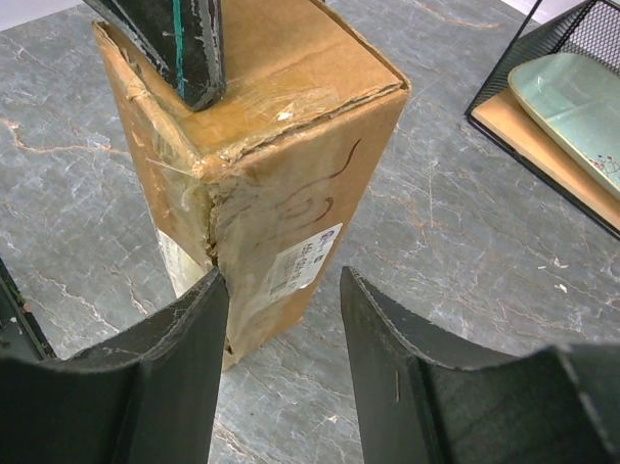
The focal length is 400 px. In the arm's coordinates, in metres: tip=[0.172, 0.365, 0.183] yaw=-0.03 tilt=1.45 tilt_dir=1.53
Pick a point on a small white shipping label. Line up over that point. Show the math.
Small white shipping label: at (296, 269)
Where the gripper would land: (269, 375)
Gap right in the picture: about 0.007 m
Gap up in the picture: about 0.022 m
Picture right, in the arm's axes = (cos(yaw), sin(yaw)) = (cos(-0.03), sin(-0.03)) = (1.000, -0.030)
Picture up, in the arm's axes = (-sin(yaw), cos(yaw)) = (0.030, 1.000)
Move = gap right * picture right + gap up * picture up = 0.007 * (1.000, -0.030) + 0.022 * (0.030, 1.000) = (0.008, 0.022) m
Goal = tip + move = (0.172, 0.365) + (0.008, 0.022) = (0.180, 0.387) m
Distance to move = sqrt(0.008^2 + 0.022^2) = 0.023 m
Lined up before moving (within 0.02 m)? 0.023 >= 0.02, so no
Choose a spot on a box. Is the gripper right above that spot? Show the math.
Box: at (255, 180)
Where the gripper would land: (269, 375)
Gap right in the picture: about -0.012 m
Gap up in the picture: about 0.004 m
Picture right, in the arm's axes = (cos(yaw), sin(yaw)) = (cos(-0.03), sin(-0.03)) = (1.000, -0.030)
Picture up, in the arm's axes = (-sin(yaw), cos(yaw)) = (0.030, 1.000)
Move = gap right * picture right + gap up * picture up = -0.012 * (1.000, -0.030) + 0.004 * (0.030, 1.000) = (-0.012, 0.004) m
Goal = tip + move = (0.172, 0.365) + (-0.012, 0.004) = (0.160, 0.369) m
Distance to move = sqrt((-0.012)^2 + 0.004^2) = 0.013 m
Lined up (within 0.02 m)? 0.013 < 0.02, so yes
